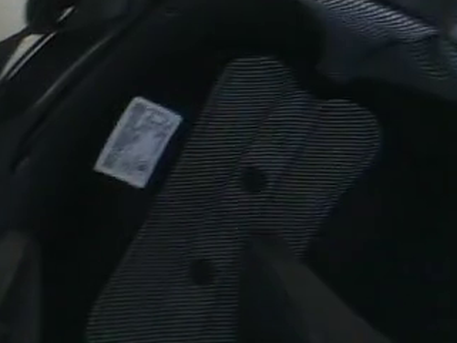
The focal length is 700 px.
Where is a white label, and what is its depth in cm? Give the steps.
Pixel: (140, 141)
Endpoints: (118, 178), (158, 106)
Size in the image = √((158 − 118)² + (178 − 106)²) = 82 px
Actual size ≈ 3.8 cm
Distance = focal length × actual size / size in the image = 700 × 3.8 / 82 = 32.4 cm
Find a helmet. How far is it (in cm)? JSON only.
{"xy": [375, 154], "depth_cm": 30.4}
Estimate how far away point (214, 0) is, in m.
0.26
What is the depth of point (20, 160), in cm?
25.6
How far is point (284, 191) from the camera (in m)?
0.32
